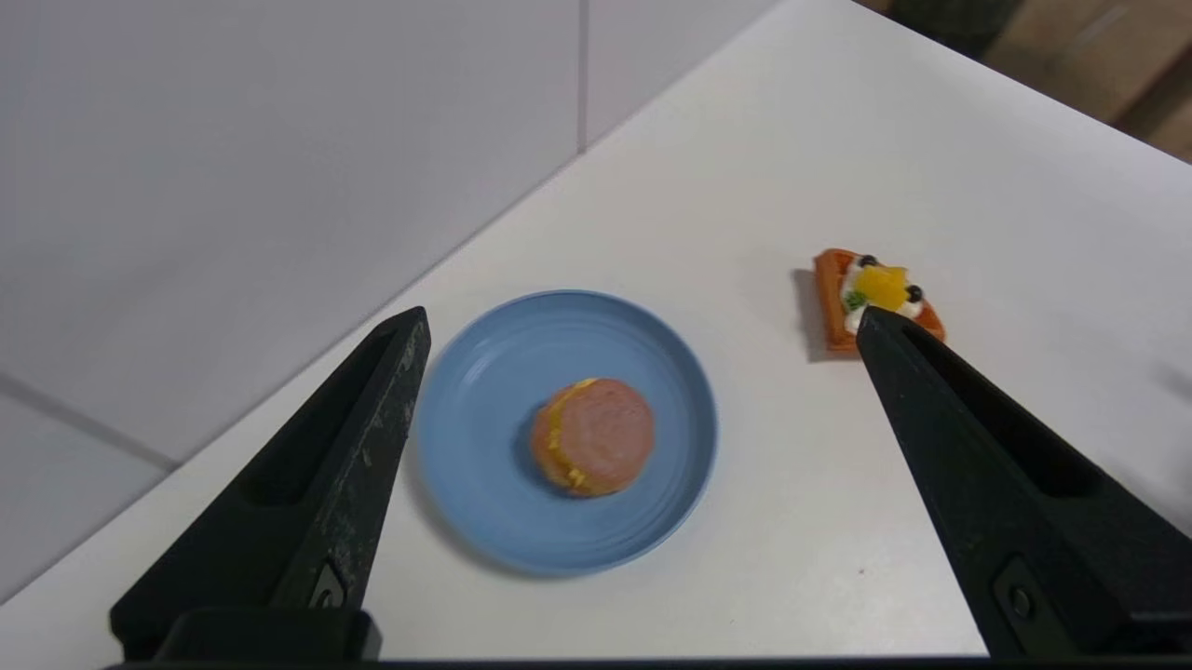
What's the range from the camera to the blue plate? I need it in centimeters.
42.3

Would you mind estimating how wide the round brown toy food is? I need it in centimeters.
7.9

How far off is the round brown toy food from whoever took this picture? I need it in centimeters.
36.8

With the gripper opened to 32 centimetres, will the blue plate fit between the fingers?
Yes.

